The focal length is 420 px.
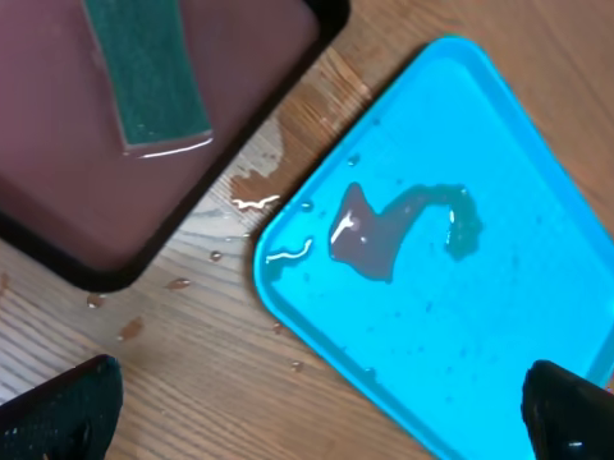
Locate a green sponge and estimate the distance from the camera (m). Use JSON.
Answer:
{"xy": [149, 77], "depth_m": 0.258}

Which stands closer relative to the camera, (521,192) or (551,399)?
(551,399)

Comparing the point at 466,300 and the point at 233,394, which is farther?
the point at 466,300

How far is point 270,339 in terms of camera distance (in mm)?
324

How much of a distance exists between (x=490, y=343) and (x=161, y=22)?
391 mm

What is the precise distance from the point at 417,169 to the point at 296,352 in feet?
0.622

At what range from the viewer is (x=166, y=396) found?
29.6cm

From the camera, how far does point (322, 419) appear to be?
34.1 centimetres

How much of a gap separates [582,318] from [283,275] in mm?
362

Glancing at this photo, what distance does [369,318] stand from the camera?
0.353m

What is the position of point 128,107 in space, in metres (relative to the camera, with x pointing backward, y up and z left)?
(-0.254, 0.074, 0.108)

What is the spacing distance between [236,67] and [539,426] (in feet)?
0.956

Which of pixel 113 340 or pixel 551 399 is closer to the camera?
pixel 551 399

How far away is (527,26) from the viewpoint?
0.421m

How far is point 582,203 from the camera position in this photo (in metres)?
0.433

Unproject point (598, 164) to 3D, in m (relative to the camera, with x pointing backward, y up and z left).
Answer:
(-0.468, 0.077, -0.339)

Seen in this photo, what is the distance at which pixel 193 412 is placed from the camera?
0.303m

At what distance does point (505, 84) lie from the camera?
15.36 inches
